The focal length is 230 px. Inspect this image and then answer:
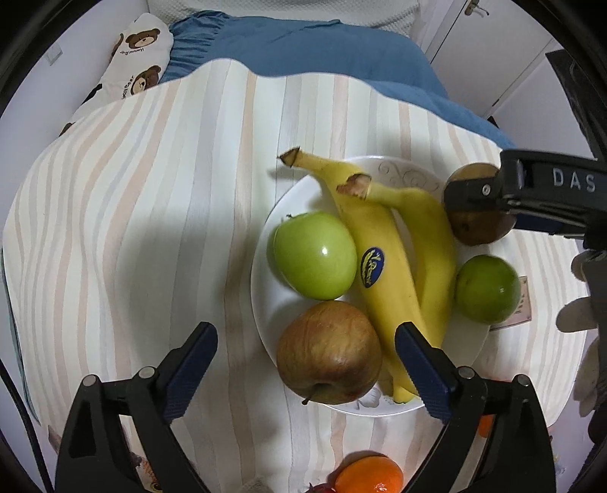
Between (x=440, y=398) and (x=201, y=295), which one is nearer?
(x=440, y=398)

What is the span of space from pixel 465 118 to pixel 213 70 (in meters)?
0.309

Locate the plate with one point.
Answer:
(262, 288)

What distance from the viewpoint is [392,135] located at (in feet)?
0.602

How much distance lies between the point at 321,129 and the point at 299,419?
0.225 m

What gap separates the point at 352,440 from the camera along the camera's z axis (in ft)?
0.488

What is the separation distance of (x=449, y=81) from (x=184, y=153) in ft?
6.403

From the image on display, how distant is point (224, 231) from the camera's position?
0.478 feet

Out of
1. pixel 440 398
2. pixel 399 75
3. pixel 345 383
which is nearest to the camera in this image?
pixel 440 398

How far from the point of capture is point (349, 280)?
0.140 metres

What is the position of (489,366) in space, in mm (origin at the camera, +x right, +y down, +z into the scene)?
(175, 105, 152)

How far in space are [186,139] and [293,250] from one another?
124 millimetres

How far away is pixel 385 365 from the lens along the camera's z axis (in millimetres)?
136

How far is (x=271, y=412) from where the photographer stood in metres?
0.134

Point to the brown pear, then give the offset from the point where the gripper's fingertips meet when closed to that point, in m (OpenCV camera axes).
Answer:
(479, 228), offset (0.119, -0.055, -0.004)

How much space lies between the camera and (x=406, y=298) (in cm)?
12.9

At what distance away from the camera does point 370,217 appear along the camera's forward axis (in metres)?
0.143

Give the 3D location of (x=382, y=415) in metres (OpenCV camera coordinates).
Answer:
(0.055, 0.117, 0.136)

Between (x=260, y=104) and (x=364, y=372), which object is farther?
(x=260, y=104)
